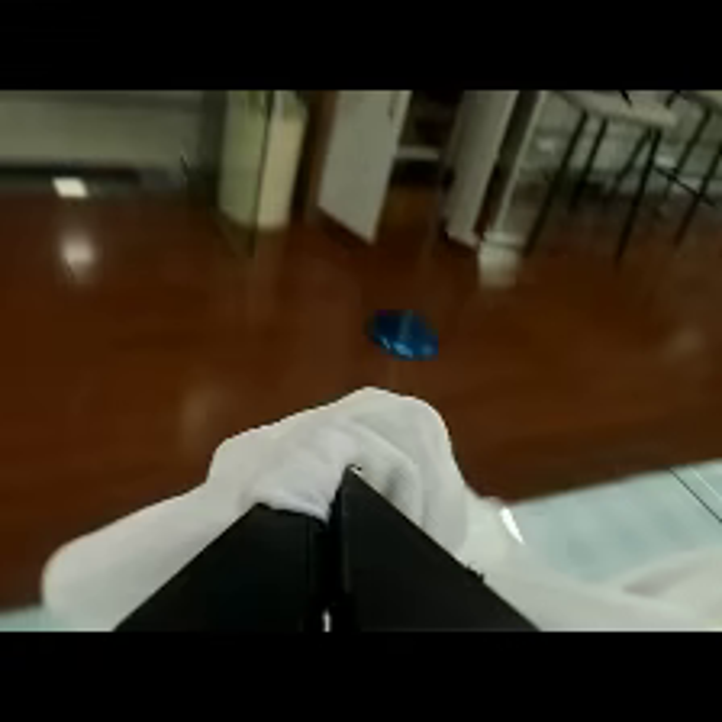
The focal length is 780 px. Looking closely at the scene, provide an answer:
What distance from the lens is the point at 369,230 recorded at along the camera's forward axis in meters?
2.169

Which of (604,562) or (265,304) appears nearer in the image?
(604,562)

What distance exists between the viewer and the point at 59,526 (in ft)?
3.999

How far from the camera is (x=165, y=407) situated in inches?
59.26

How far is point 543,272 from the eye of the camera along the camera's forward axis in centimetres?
235.9

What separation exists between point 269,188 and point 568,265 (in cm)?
98.5

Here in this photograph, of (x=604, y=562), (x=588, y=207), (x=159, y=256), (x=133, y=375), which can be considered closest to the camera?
(x=604, y=562)

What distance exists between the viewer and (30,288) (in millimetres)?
1726

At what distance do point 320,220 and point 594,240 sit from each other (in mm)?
1007

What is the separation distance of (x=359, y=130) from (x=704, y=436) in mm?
1164

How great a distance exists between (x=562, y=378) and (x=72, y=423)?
1143mm

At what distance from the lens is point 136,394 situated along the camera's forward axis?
4.988ft

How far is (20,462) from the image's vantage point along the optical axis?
1309mm

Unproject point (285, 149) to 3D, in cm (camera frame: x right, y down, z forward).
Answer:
(-13.6, -59.8, 207.0)

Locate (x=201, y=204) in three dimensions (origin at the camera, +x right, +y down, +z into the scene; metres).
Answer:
(-0.388, -0.486, 2.230)

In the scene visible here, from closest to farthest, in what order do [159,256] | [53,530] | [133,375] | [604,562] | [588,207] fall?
1. [604,562]
2. [53,530]
3. [133,375]
4. [159,256]
5. [588,207]

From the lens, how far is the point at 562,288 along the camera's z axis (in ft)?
7.544

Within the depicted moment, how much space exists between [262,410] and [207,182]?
1030 millimetres

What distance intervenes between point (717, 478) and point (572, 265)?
1.428 meters

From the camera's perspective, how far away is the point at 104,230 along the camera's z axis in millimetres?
2000

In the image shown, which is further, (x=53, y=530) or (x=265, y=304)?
(x=265, y=304)

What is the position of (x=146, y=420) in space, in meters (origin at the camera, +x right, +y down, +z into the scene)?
(-0.358, 0.090, 1.466)

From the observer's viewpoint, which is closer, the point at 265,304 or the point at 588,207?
the point at 265,304
